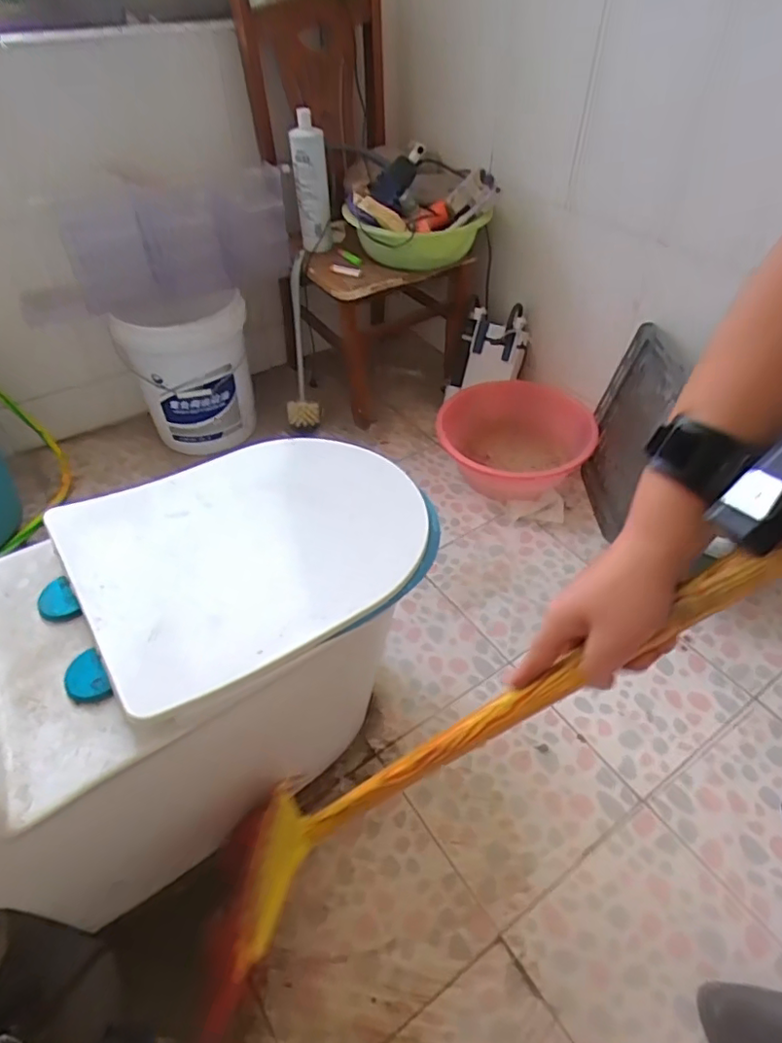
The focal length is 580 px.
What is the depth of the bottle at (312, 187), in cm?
134.7
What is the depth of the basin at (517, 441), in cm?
146.4
